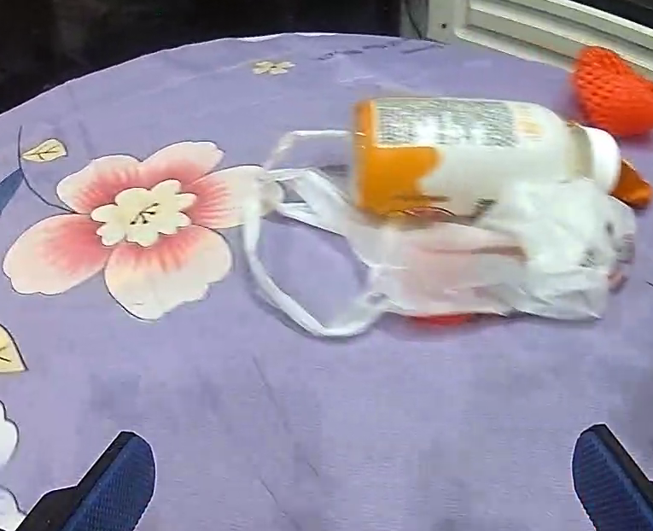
Prompt: What's the depth of pixel (224, 294) in this frame (centimeters)? Number only.
Response: 24.6

Prompt: What's the distance from my viewpoint to pixel (94, 449) (centimeters)? Number only.
Response: 18.6

Prompt: Work out how far pixel (406, 348) is from the camera's viewpoint. Measure in centimeters. Number only.
Response: 21.8

